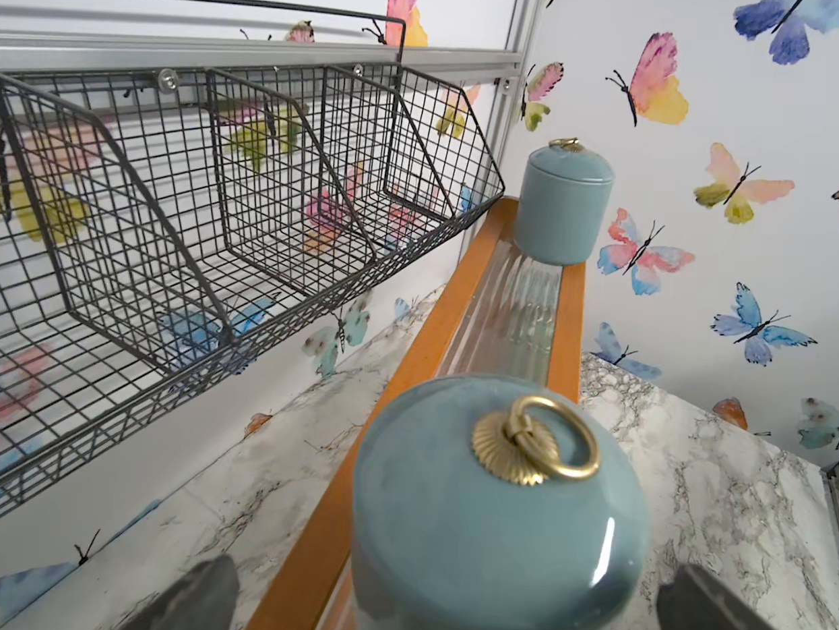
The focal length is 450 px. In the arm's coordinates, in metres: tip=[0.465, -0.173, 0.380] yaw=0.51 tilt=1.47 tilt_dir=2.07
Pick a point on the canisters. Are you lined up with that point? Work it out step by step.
Canisters: pixel (497, 541)
Where the gripper would land if it went straight down: (442, 587)
Gap right in the image: about 0.011 m
Gap up in the image: about 0.008 m
Image right, in the arm's axes = (cos(yaw), sin(yaw)) = (cos(0.51), sin(0.51)) = (0.873, 0.488)
Image up, in the arm's axes = (-sin(yaw), cos(yaw)) = (-0.488, 0.873)
Move = gap right * image right + gap up * image up = 0.011 * (0.873, 0.488) + 0.008 * (-0.488, 0.873) = (0.006, 0.012) m
New position = tip + move = (0.465, -0.173) + (0.006, 0.012) = (0.471, -0.161) m
Length of the move = sqrt(0.006^2 + 0.012^2) = 0.013 m
Lined up (within 0.02 m)? 0.013 < 0.02, so yes
